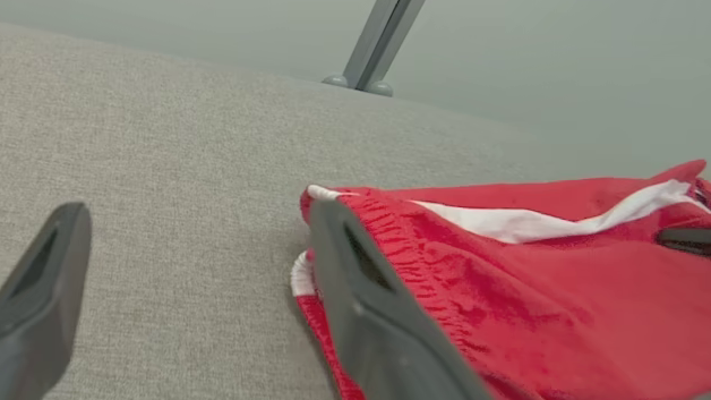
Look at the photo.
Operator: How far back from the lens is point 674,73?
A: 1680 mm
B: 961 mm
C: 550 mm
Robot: B
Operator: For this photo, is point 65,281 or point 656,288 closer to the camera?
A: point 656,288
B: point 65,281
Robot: B
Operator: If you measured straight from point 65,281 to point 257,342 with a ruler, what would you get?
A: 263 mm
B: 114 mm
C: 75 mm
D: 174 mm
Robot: D
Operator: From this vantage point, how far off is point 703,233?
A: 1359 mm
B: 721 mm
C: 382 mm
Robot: C
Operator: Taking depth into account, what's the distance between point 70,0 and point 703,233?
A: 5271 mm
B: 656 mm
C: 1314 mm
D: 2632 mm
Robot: B
